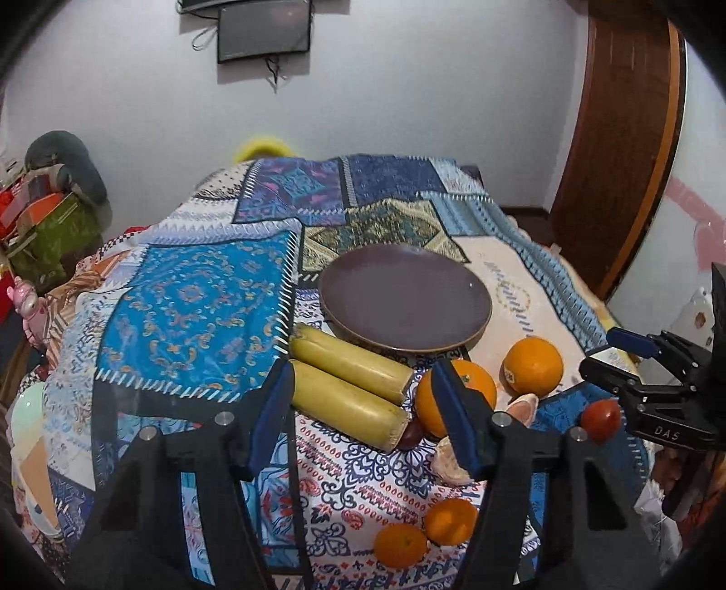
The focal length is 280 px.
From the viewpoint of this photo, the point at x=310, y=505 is 5.9 in away.
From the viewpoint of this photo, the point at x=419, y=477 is 6.9 in away.
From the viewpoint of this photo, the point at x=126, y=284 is 11.3 in away.
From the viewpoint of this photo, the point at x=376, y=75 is 40.4 in away.
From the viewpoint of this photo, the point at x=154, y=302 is 9.7 in away.
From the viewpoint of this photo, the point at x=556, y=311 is 12.5 in away.
